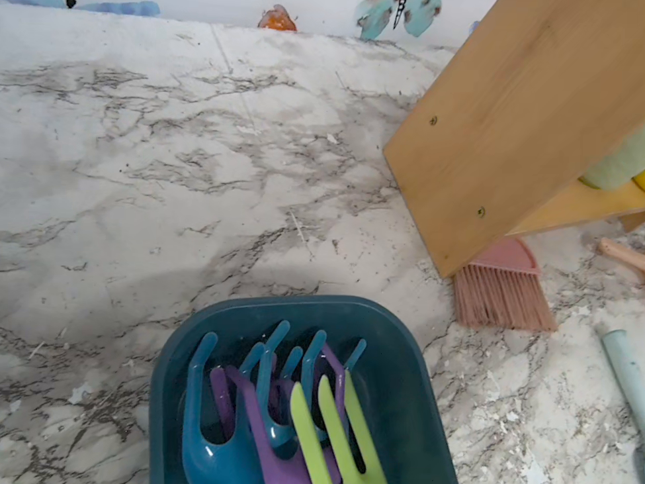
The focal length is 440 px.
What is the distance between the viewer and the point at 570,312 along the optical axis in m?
0.464

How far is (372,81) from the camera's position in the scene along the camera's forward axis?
537mm

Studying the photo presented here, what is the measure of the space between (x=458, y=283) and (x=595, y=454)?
0.198 meters

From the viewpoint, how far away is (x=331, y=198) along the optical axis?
0.422 metres

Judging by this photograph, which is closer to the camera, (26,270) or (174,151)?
(26,270)

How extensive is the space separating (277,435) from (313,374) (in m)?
0.048

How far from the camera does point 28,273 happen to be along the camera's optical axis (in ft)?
0.990

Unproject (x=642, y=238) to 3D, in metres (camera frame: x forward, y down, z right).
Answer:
(0.598, -0.004, 0.466)

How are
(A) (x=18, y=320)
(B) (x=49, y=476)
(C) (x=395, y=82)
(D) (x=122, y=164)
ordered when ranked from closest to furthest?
(B) (x=49, y=476) < (A) (x=18, y=320) < (D) (x=122, y=164) < (C) (x=395, y=82)

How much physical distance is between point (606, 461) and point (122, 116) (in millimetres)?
516

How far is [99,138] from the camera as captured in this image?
36.8cm

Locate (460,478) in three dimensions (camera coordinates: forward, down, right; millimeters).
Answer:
(327, 171, 108)

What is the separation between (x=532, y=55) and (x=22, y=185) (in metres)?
0.374

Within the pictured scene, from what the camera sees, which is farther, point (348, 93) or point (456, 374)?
point (348, 93)

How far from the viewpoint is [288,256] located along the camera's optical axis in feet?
1.230

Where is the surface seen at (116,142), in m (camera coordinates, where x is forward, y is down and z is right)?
(0.371, -0.071, -0.157)

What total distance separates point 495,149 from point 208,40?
0.299m

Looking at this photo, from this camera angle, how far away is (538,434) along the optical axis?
0.373 m

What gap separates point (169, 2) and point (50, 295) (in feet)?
1.007

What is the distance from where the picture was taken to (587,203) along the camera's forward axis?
44.4 centimetres

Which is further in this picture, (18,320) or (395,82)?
(395,82)

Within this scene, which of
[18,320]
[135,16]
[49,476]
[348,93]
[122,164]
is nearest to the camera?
[49,476]

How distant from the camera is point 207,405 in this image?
292mm
